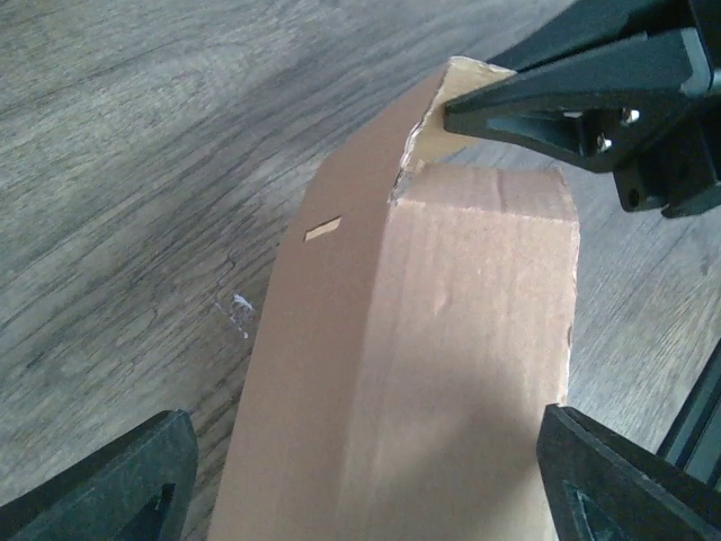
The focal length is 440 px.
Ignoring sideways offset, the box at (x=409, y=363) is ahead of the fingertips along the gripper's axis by 1.7 cm.
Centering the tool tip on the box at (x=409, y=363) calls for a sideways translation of 1.0 cm to the right.
